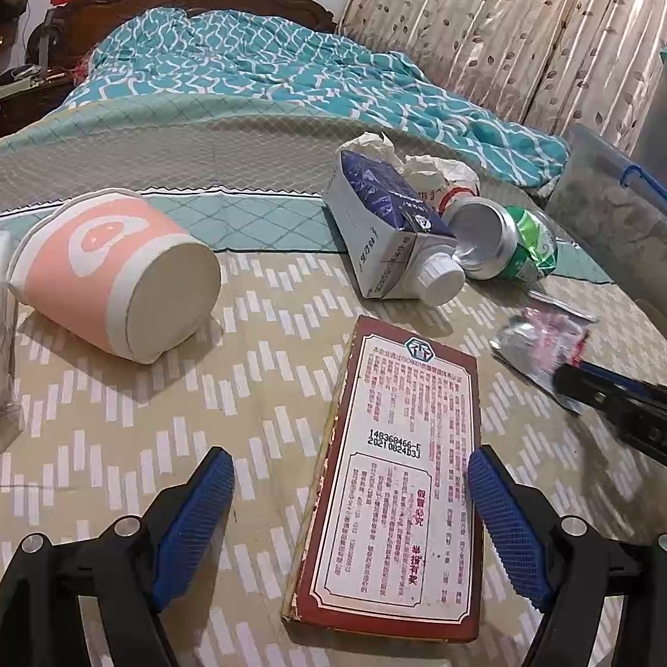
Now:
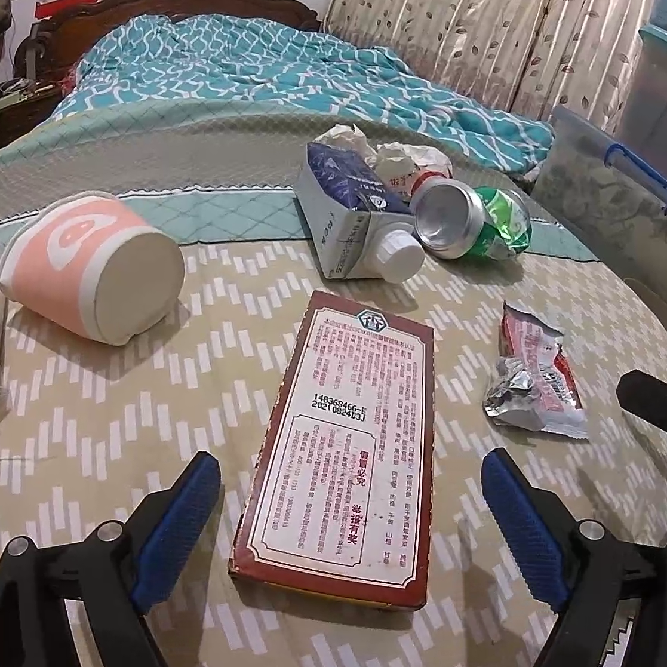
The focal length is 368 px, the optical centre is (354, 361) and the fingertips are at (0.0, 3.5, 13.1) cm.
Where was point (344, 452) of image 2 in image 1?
[402, 491]
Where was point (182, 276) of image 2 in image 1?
[217, 290]
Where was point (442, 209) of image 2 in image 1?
[474, 229]
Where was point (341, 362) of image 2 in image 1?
[393, 395]
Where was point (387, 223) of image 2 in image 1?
[431, 245]
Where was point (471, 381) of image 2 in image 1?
[505, 410]
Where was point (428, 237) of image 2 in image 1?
[459, 256]
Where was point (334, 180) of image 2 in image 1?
[375, 195]
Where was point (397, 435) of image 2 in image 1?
[451, 472]
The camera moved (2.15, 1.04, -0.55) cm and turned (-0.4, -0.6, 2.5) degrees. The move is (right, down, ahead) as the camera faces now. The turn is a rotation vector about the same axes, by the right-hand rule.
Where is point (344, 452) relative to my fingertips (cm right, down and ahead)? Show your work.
In image 1: (402, 491)
Lens distortion: small
Without the rotation = (402, 491) rotated by (0.4, 0.6, -2.5) degrees = (411, 486)
Parallax in x = 411 - 344 = 67 px
Pixels from centre = 411 - 354 = 57 px
Depth = (focal length * move right - pixels from centre * move ahead) / parallax = (368 * 2.15 - 57 * (-0.55)) / 67 = (791.2 - (-31.35)) / 67 = 822.55 / 67 = 12.3 cm
Right of the camera = (x - centre x) * depth / focal length = (344 - 354) * 12.3 / 368 = -0.3 cm
Down from the camera = (y - centre y) * depth / focal length = (452 - 361) * 12.3 / 368 = 3.0 cm
From the fingertips = (right, down, depth) - fingertips = (-0.3, 3.0, 12.3) - (0.0, 3.5, 13.1) = (-0.3, -0.5, -0.8) cm
If I closed now, would that point be between the fingertips? yes
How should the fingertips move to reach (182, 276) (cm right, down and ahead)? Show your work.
In image 1: (217, 290)
Lens distortion: too large to triangulate
Estimated depth ~ 15.5 cm
Right of the camera ~ -8.0 cm
Down from the camera ~ -4.0 cm
From the fingertips = (right, down, depth) - fingertips = (-8.0, -4.0, 15.5) - (0.0, 3.5, 13.1) = (-8.0, -7.5, 2.4) cm
If I closed now, would that point be between the fingertips? no
